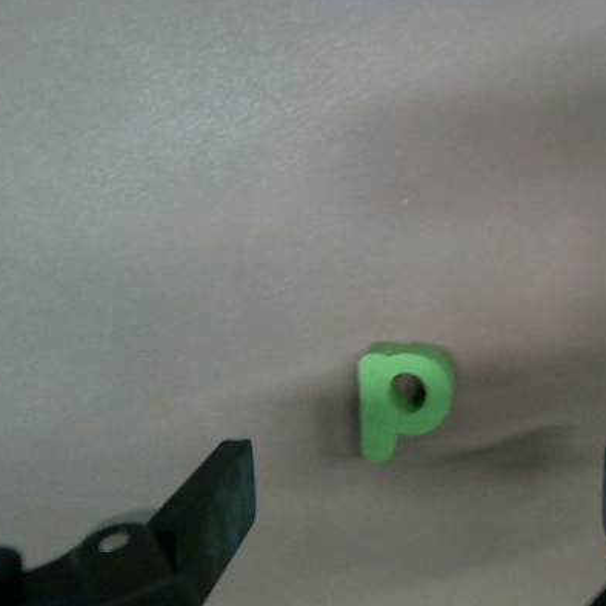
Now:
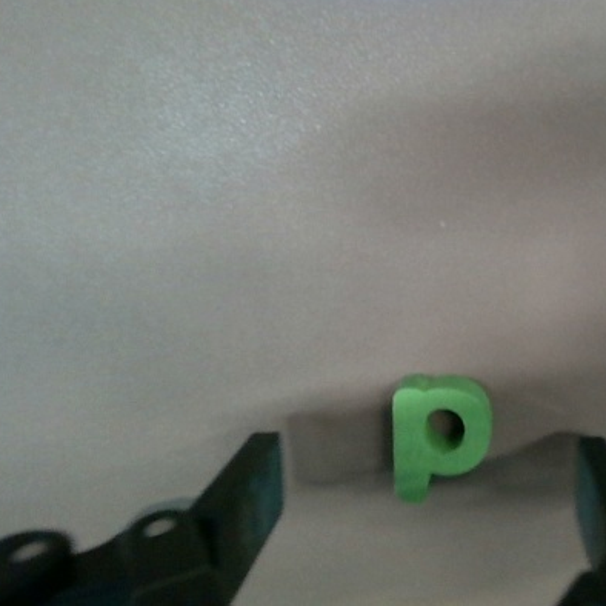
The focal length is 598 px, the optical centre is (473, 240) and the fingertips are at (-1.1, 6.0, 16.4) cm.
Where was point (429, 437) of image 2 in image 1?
[394, 401]
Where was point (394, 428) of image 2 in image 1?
[360, 392]
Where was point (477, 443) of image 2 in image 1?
[438, 405]
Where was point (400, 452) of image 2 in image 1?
[366, 415]
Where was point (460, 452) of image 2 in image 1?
[422, 414]
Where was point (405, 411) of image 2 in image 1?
[370, 376]
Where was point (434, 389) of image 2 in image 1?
[397, 355]
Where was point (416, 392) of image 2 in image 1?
[379, 358]
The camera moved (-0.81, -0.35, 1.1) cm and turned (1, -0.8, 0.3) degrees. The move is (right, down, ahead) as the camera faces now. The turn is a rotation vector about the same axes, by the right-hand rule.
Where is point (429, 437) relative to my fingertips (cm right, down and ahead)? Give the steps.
Same point in image 1: (394, 401)
Lens distortion: small
Corrected for the turn = (394, 401) rotated by (-1, 0.8, -0.3) degrees = (403, 412)
Shift in x = 403 - 429 = -26 px
Pixels from centre = 403 - 473 = -70 px
Depth = (focal length * move right - pixels from centre * move ahead) / shift = (598 * (-0.81) - (-70) * 1.1) / (-26) = (-484.38 - (-77)) / (-26) = -407.38 / (-26) = 15.7 cm
Right of the camera = (x - centre x) * depth / focal length = (429 - 473) * 15.7 / 598 = -1.2 cm
Down from the camera = (y - centre y) * depth / focal length = (437 - 240) * 15.7 / 598 = 5.2 cm
Offset = (right, down, depth) - fingertips = (-1.2, 5.2, 15.7) - (-1.1, 6.0, 16.4) = (-0.1, -0.8, -0.7) cm
If I closed now, would that point be between the fingertips? yes
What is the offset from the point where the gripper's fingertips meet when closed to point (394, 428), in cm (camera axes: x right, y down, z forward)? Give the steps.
Same point in image 1: (360, 392)
Lens distortion: small
Corrected for the turn = (360, 392) rotated by (-1, 0.8, -0.3) degrees = (369, 403)
Shift in x = 369 - 394 = -25 px
Pixels from centre = 369 - 473 = -104 px
Depth = (focal length * move right - pixels from centre * move ahead) / shift = (598 * (-0.81) - (-104) * 1.1) / (-25) = (-484.38 - (-114.4)) / (-25) = -369.98 / (-25) = 14.8 cm
Right of the camera = (x - centre x) * depth / focal length = (394 - 473) * 14.8 / 598 = -2.0 cm
Down from the camera = (y - centre y) * depth / focal length = (428 - 240) * 14.8 / 598 = 4.7 cm
Offset = (right, down, depth) - fingertips = (-2.0, 4.7, 14.8) - (-1.1, 6.0, 16.4) = (-0.9, -1.3, -1.6) cm
If I closed now, would that point be between the fingertips? maybe
